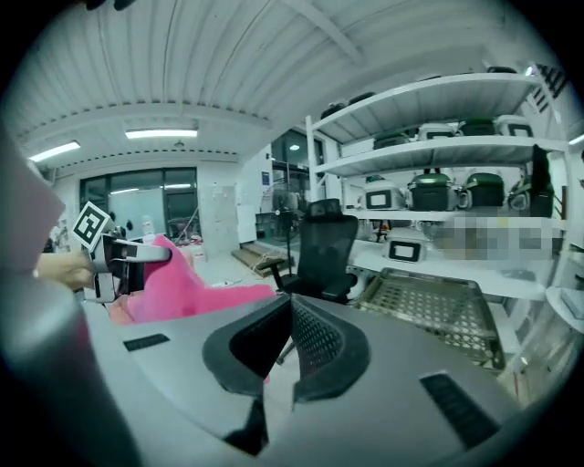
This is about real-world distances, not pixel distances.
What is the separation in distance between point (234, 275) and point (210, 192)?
2.086 metres

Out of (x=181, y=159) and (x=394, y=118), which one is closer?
(x=394, y=118)

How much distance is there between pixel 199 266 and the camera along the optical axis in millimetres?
2677

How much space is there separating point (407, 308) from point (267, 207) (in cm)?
440.9

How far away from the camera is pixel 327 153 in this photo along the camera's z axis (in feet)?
21.337

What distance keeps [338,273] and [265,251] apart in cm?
227.6

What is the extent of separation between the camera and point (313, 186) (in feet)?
4.012

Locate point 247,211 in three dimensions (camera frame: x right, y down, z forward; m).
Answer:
(-1.237, -0.539, 3.695)

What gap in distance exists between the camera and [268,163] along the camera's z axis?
447.4cm

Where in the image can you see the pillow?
(186, 285)

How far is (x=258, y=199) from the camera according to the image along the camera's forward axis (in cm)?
432.3

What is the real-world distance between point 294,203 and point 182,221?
3497 mm

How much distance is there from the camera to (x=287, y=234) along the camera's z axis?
1886mm

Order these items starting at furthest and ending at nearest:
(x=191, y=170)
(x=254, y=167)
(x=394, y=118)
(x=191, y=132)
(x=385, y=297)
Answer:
1. (x=254, y=167)
2. (x=191, y=170)
3. (x=191, y=132)
4. (x=394, y=118)
5. (x=385, y=297)

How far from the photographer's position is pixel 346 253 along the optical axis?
3.000 ft

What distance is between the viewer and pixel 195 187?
10.906 ft

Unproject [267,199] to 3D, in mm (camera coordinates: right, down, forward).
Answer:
(-820, -1039, 4470)

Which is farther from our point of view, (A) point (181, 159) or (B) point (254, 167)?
(B) point (254, 167)
